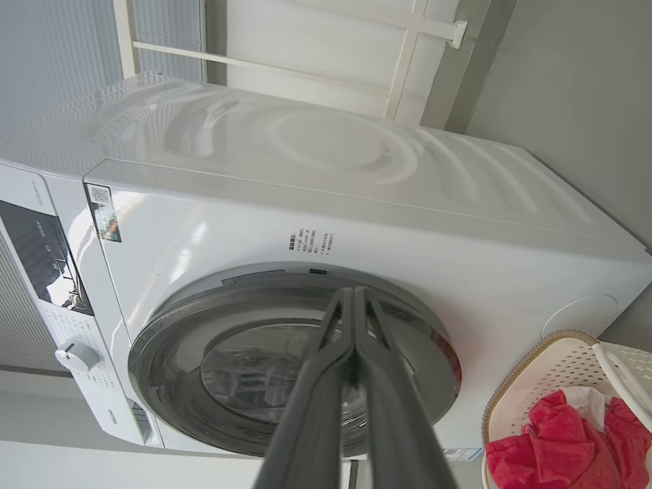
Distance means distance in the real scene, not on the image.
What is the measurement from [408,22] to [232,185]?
955mm

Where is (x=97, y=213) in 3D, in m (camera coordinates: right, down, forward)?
(-0.256, -0.035, 0.378)

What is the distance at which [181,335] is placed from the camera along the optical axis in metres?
0.44

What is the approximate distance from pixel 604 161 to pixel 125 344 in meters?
0.84

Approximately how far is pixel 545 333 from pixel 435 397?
196 mm

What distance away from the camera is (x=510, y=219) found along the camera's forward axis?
0.42m

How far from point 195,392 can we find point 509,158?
2.357 ft

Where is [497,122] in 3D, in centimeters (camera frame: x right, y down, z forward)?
(47.8, -34.0, 88.9)

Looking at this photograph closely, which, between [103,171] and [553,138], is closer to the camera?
[103,171]

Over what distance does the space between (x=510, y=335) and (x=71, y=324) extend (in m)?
0.65

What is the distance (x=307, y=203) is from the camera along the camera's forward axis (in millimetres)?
383

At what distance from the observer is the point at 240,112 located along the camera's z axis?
581 mm

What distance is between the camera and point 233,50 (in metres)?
1.11

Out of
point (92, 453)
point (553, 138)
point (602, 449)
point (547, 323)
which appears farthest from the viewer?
point (92, 453)

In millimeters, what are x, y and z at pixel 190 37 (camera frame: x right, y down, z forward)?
(-436, -667, 1067)

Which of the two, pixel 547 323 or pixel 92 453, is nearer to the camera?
pixel 547 323

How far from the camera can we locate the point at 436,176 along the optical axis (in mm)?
497

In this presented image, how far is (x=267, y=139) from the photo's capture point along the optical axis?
0.51 metres

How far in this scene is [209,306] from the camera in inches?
15.47

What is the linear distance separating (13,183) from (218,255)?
0.748ft

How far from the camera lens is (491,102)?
930mm

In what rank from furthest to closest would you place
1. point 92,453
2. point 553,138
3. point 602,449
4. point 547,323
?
point 92,453
point 553,138
point 547,323
point 602,449

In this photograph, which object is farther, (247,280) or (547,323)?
(547,323)
